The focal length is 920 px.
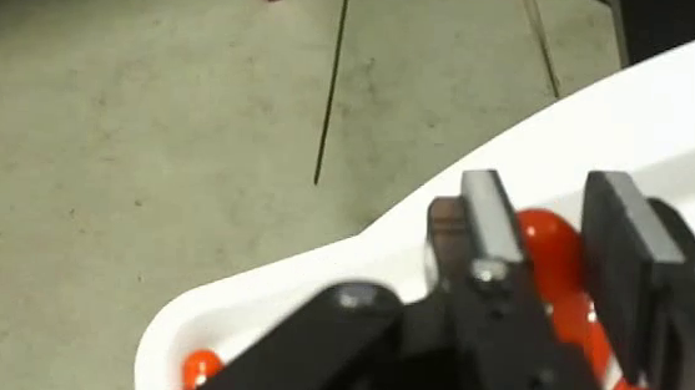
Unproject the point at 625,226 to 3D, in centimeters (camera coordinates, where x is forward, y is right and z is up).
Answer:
(14.6, 4.5, -0.5)

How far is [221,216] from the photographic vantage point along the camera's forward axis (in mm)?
1450

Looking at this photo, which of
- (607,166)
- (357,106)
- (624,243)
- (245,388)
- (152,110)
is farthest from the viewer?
(152,110)

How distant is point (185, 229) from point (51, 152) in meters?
0.373

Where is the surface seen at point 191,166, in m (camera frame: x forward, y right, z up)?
(1.530, -0.259, 0.049)

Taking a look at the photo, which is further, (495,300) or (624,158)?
(624,158)

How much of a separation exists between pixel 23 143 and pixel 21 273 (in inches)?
11.48

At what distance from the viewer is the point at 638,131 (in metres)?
0.411

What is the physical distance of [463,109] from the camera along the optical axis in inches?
54.43

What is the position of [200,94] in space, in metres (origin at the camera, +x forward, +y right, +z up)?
(1.614, -0.260, 0.180)

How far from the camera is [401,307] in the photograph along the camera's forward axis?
4.86 inches

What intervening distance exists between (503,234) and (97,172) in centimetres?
153.0

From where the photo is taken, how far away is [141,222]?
4.931 feet

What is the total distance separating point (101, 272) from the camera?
1480 mm

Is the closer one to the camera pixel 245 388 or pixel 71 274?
pixel 245 388

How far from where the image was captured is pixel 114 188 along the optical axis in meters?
1.567

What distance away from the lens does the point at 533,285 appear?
129 mm

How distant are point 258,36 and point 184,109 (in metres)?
0.187

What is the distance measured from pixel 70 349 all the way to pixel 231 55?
1.879ft

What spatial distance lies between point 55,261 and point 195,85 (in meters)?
0.382

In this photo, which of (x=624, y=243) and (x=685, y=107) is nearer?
(x=624, y=243)

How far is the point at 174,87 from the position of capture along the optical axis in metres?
1.646

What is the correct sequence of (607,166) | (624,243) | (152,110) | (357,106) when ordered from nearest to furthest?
(624,243), (607,166), (357,106), (152,110)
